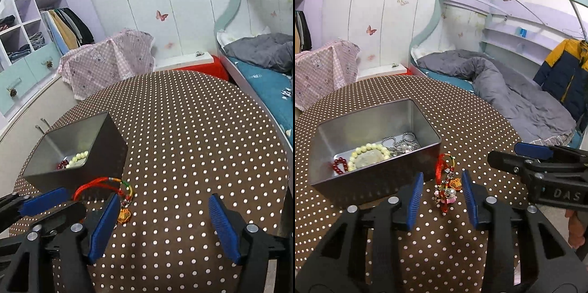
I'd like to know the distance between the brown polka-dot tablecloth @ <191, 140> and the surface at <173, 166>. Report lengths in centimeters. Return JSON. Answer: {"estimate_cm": 4.7}
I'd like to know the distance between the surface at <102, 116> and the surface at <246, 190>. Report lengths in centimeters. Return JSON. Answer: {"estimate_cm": 20.0}
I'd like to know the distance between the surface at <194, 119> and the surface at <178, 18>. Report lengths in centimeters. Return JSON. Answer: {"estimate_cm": 159.0}
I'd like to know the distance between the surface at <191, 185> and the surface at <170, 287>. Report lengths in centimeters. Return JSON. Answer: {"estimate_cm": 11.0}
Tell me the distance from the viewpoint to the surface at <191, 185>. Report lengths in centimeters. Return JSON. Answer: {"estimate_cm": 17.2}
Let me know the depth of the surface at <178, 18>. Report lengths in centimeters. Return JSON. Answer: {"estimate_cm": 123.5}
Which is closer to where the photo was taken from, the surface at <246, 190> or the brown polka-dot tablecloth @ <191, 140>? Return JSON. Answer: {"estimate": "surface at <246, 190>"}
